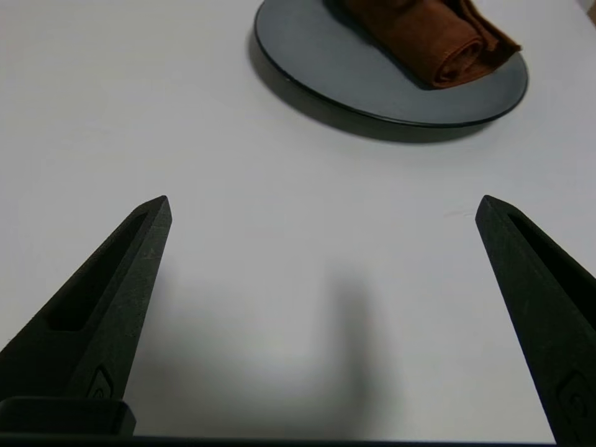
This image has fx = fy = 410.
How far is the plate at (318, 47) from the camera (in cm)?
32.1
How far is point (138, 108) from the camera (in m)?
0.286
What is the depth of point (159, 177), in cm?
24.7
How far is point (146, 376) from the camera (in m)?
0.172
